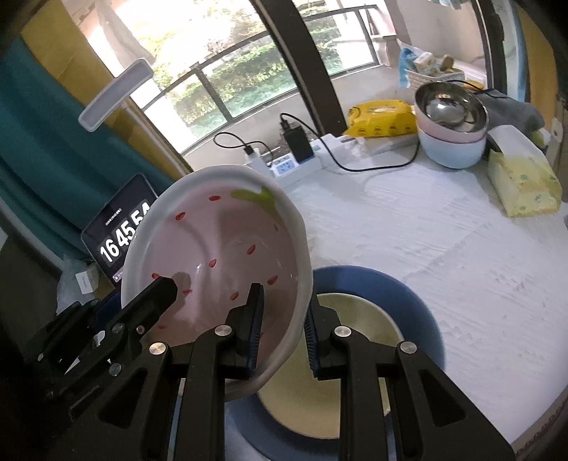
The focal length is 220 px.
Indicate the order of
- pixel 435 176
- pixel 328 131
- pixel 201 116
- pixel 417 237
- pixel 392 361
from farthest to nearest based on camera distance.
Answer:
pixel 201 116 > pixel 328 131 > pixel 435 176 > pixel 417 237 > pixel 392 361

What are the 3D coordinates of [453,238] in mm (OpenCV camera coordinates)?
(207, 8, 203)

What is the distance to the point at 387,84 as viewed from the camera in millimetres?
1496

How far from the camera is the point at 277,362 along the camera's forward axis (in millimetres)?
66

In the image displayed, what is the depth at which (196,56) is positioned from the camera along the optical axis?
1.214 metres

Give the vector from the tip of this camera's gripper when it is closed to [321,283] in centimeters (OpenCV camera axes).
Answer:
(3.2, 0.6, 4.5)

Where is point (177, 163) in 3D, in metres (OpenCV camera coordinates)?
(-0.220, -0.146, 0.412)

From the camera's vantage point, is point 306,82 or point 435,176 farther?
point 306,82

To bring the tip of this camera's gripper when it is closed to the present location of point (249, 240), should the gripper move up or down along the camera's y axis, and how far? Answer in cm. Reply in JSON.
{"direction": "up", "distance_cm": 3.1}

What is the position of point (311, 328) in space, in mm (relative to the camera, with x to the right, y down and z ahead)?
(12, 39, 81)

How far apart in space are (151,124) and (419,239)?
0.501 metres

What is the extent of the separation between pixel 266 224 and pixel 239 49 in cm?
188.0

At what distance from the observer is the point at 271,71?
1.471 m

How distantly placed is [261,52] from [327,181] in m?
1.690

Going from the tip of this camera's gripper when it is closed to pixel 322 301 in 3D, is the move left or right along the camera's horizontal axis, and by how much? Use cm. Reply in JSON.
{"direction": "right", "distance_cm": 3.2}

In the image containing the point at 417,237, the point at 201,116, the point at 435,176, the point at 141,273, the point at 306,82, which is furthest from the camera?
the point at 201,116

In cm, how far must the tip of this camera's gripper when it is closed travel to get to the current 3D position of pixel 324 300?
5.2

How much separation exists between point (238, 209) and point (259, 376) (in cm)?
9.3

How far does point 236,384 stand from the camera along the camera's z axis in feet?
0.227

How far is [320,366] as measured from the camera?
2.57 inches

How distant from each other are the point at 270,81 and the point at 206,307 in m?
1.939

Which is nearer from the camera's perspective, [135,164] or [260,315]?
[260,315]

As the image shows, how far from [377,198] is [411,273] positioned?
0.128 m

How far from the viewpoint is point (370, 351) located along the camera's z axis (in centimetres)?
6.5

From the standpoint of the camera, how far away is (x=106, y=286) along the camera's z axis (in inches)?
16.19

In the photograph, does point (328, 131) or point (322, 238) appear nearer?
point (322, 238)

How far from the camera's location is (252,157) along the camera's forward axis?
1.202ft
